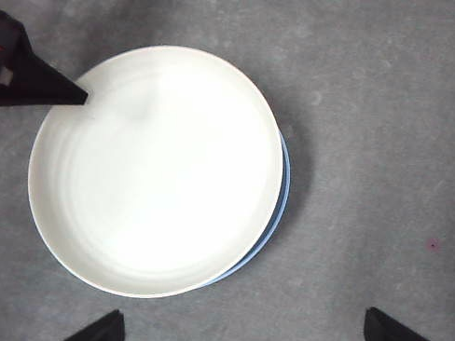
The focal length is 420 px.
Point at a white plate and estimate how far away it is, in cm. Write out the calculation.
Position in the image: (158, 172)
Edge pixels: (35, 225), (275, 120)
Apparent size = sqrt((275 - 35)^2 + (225 - 120)^2) = 262 px
Physical size ≈ 21.2 cm
Depth = focal length * physical size / apparent size = 420 * 21.2 / 262 = 34.0 cm
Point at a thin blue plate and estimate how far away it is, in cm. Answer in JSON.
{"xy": [279, 210], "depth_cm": 34.6}
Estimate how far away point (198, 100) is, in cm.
37.4
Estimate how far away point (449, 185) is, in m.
0.36
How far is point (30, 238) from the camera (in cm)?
38.2
